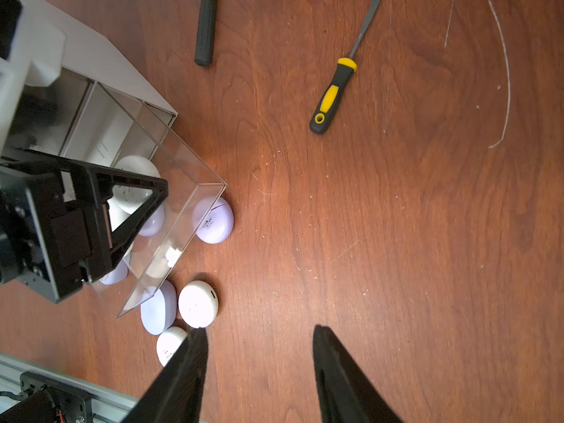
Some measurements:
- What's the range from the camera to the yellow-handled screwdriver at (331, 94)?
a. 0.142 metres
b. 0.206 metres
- b.
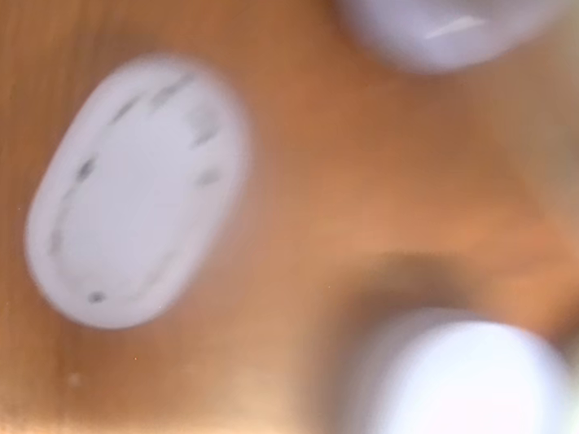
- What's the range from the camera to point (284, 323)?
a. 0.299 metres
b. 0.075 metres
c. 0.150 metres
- c.
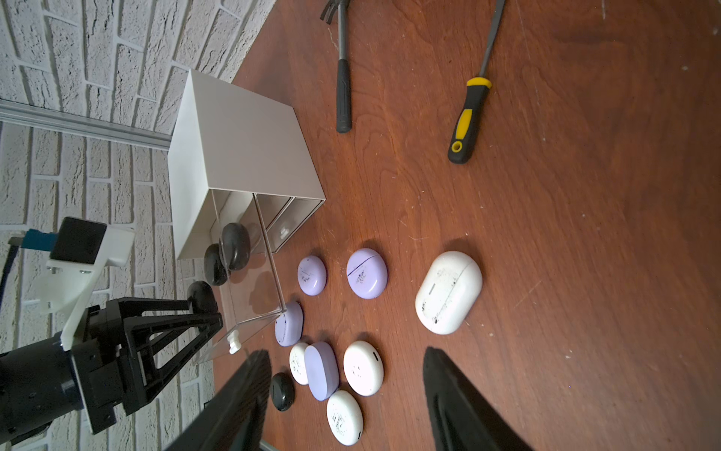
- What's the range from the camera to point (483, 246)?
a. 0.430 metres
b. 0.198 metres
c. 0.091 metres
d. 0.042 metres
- b.
